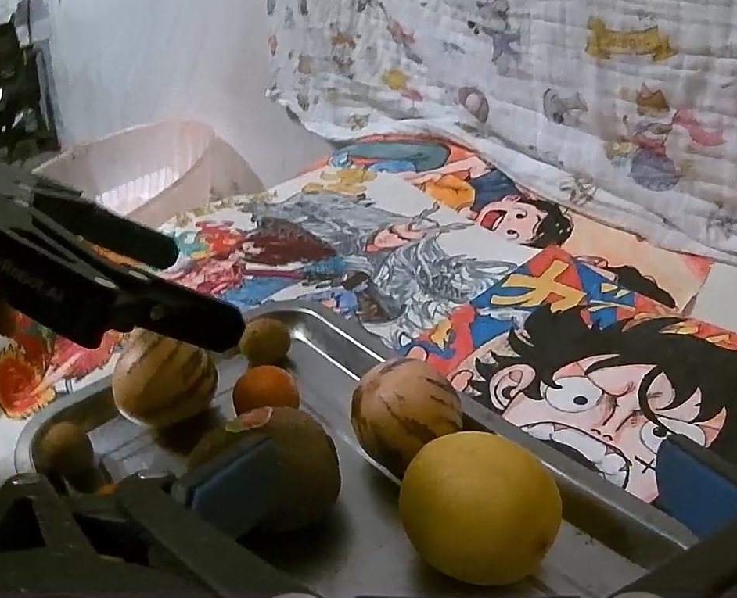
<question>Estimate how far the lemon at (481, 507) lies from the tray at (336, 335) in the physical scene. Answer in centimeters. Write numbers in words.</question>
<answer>Seventeen centimetres.</answer>
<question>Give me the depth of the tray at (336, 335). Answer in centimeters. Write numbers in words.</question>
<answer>Thirty-four centimetres.</answer>
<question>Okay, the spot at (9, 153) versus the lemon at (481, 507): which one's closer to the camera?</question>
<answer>The lemon at (481, 507).</answer>
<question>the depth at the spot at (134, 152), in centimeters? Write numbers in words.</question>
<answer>One hundred twenty-two centimetres.</answer>
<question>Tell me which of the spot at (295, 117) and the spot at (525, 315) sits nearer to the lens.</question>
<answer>The spot at (525, 315).</answer>
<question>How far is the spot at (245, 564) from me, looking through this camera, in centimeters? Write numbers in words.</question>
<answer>Seven centimetres.</answer>
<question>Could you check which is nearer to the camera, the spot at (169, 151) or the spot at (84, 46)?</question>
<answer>The spot at (169, 151).</answer>
